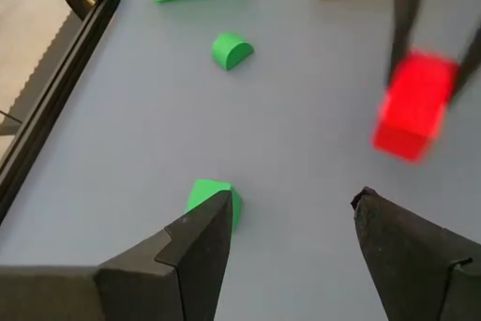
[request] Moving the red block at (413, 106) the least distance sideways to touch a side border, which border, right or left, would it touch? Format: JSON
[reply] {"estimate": "right"}
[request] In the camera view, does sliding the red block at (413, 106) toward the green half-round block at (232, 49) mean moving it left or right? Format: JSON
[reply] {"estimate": "left"}
